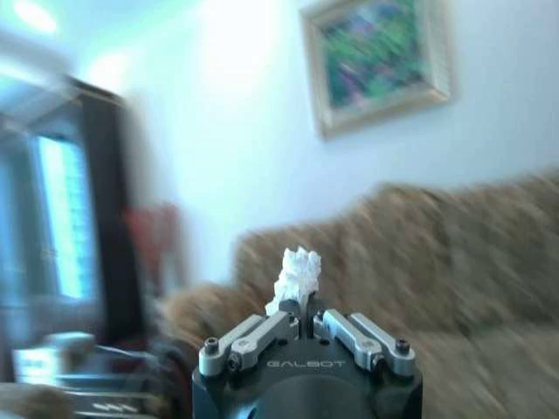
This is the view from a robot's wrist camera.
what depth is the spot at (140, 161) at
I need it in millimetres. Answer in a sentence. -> The spot at (140, 161) is at a depth of 2308 millimetres.
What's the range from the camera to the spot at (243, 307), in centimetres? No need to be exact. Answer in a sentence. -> The depth of the spot at (243, 307) is 137 centimetres.
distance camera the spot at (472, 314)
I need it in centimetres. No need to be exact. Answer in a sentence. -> The spot at (472, 314) appears at a camera distance of 113 centimetres.
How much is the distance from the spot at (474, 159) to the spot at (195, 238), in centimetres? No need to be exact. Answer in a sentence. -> Measured point to point, the spot at (474, 159) and the spot at (195, 238) are 180 centimetres apart.
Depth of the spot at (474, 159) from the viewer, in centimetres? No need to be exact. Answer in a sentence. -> The spot at (474, 159) lies at roughly 142 centimetres from the camera.
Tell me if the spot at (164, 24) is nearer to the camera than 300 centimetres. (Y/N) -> Y.
